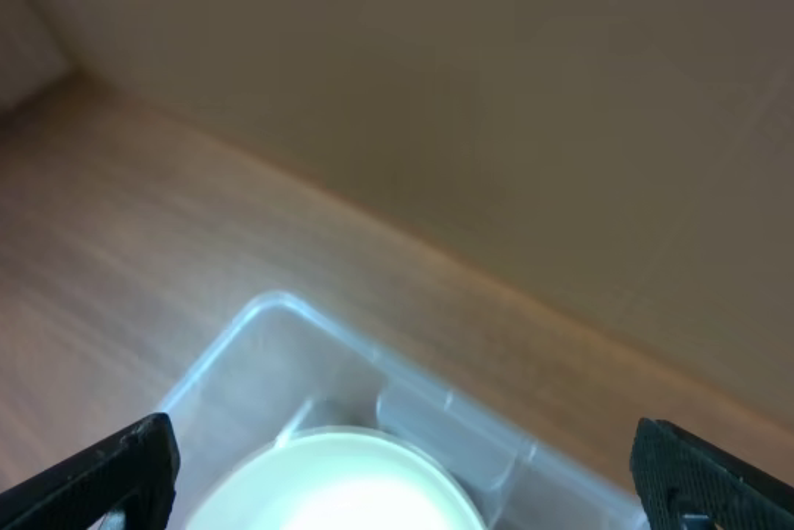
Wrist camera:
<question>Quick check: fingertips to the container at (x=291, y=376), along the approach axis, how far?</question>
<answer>26.2 centimetres.</answer>
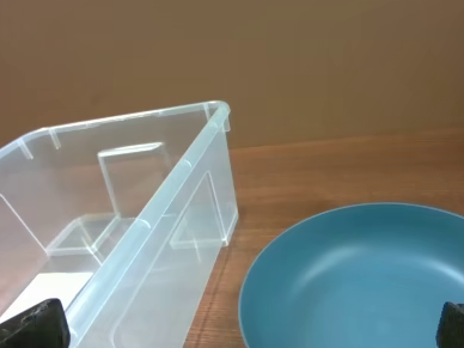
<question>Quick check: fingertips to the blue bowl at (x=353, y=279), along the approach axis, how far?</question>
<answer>20.3 centimetres.</answer>
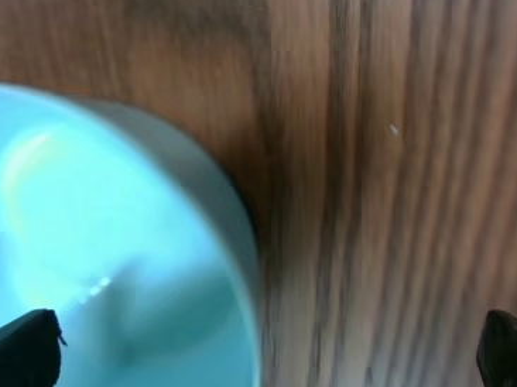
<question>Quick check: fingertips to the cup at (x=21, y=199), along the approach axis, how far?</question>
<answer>6.3 centimetres.</answer>
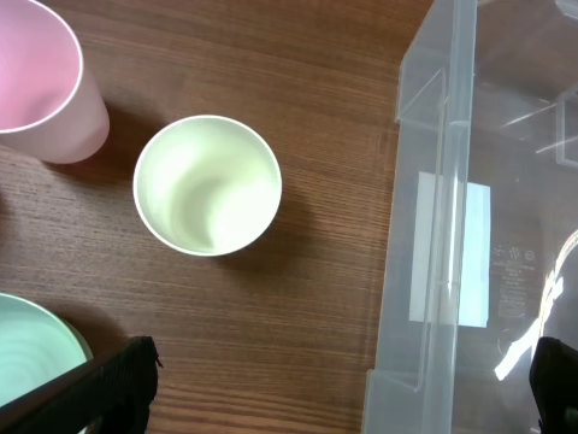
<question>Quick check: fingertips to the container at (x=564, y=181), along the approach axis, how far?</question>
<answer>27.9 centimetres.</answer>
